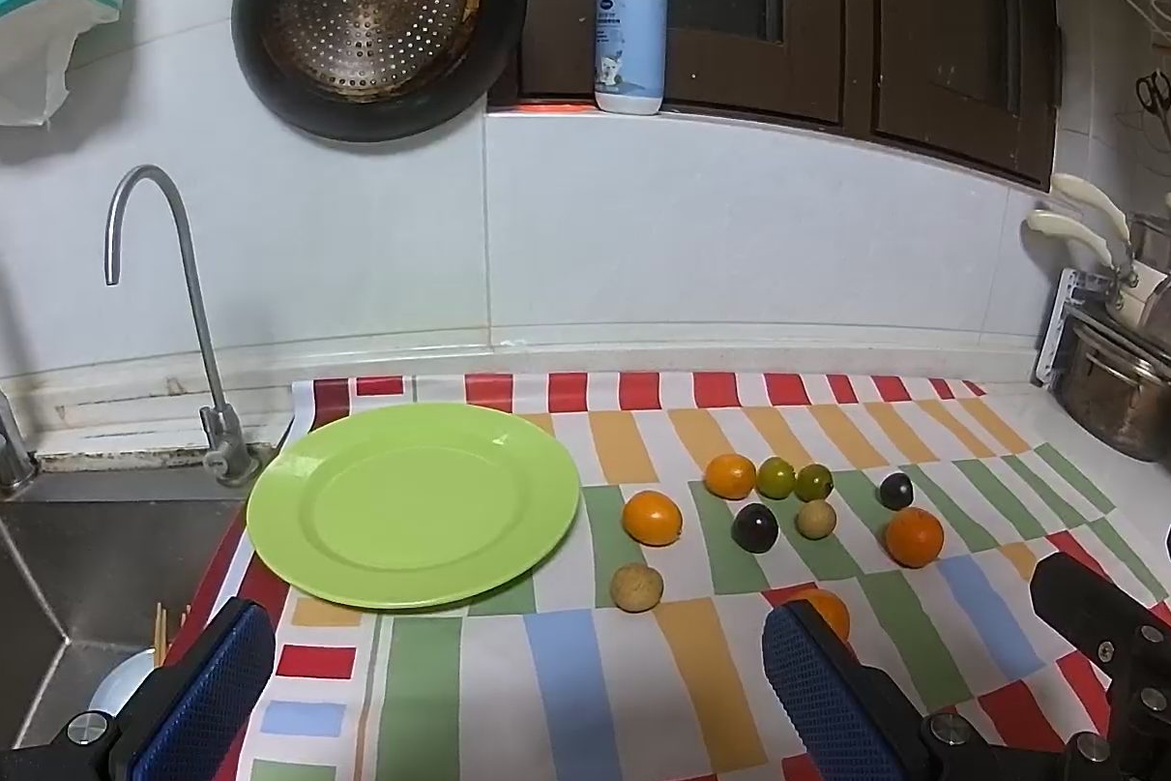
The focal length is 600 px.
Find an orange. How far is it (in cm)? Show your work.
Location: (651, 517)
Edges: (625, 505), (680, 532)
Size in the image = √((680 − 625)² + (532 − 505)²) = 61 px
True size ≈ 3.8 cm
Distance from the camera = focal length × true size / size in the image = 600 × 3.8 / 61 = 37.4 cm
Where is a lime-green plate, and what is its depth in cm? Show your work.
Location: (398, 508)
Edges: (246, 527), (578, 485)
Size in the image = √((578 − 246)² + (527 − 485)²) = 335 px
True size ≈ 21.7 cm
Distance from the camera = focal length × true size / size in the image = 600 × 21.7 / 335 = 38.9 cm
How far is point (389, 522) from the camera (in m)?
0.379
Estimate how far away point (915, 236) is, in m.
0.497
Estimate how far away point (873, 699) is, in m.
0.071
